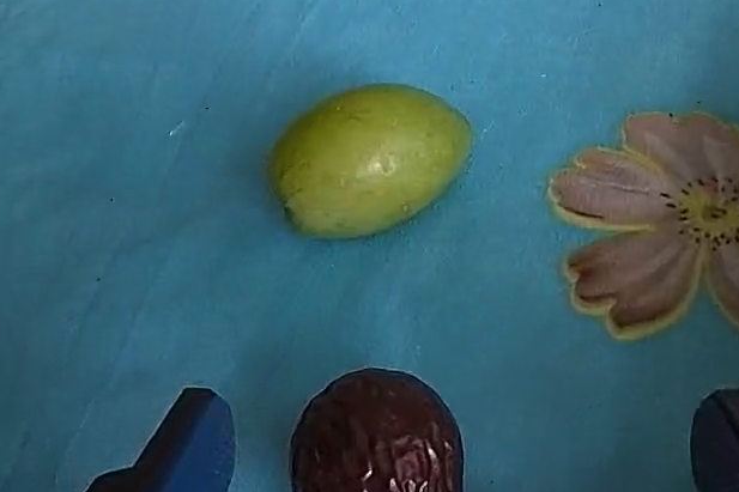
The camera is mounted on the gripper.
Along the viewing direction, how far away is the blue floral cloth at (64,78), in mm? Looking through the camera, the blue floral cloth at (64,78) is about 252 millimetres away.
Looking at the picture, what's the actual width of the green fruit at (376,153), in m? A grasp on the green fruit at (376,153) requires a jaw opening of about 0.035 metres.
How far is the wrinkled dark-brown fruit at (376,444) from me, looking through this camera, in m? From the viewpoint of this photo, the wrinkled dark-brown fruit at (376,444) is 0.122 metres away.
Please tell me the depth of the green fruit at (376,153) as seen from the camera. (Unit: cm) The range from the camera to the green fruit at (376,153) is 17.1 centimetres.
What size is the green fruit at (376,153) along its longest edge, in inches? The object referred to as the green fruit at (376,153) is roughly 1.9 inches long.
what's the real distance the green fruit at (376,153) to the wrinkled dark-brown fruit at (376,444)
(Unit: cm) The wrinkled dark-brown fruit at (376,444) lies at a distance from the green fruit at (376,153) of about 7.3 centimetres.
